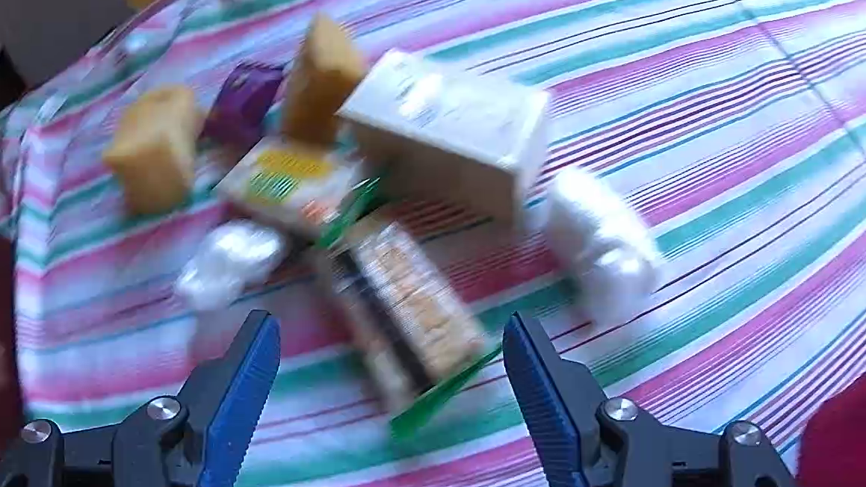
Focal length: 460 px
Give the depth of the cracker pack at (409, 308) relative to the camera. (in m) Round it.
Depth: 0.19 m.
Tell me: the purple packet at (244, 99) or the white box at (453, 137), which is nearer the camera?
The white box.
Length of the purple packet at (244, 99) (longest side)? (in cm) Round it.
About 6 cm.
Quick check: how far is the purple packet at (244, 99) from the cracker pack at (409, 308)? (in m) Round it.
That's roughly 0.17 m.
